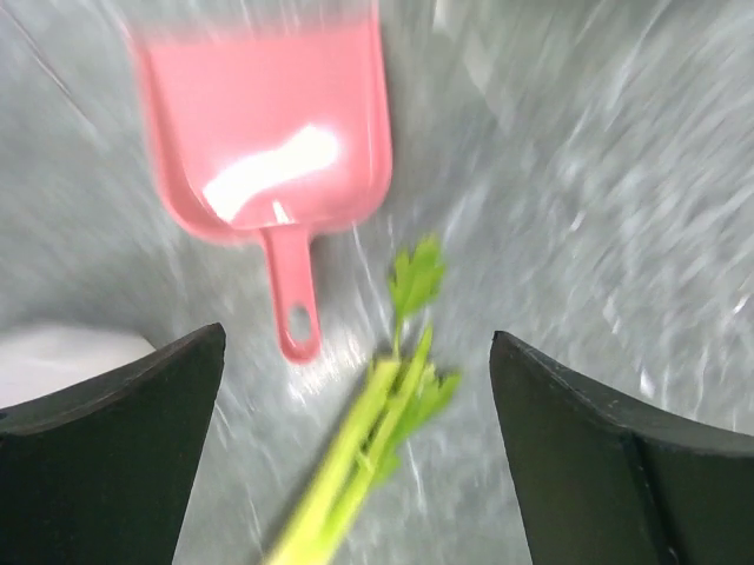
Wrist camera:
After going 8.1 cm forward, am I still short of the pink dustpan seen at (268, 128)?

yep

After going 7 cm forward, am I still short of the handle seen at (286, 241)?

yep

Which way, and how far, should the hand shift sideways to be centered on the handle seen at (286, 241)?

1.9 in to the left or so.

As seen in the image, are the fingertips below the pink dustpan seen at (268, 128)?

Yep.

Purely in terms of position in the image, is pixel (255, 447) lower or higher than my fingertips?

In the image, pixel (255, 447) appears lower than the fingertips.

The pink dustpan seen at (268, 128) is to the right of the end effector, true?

nope

